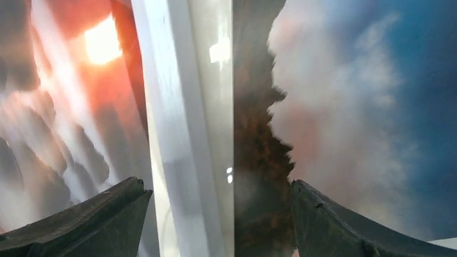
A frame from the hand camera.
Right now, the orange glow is 10.3 centimetres from the gripper tips.
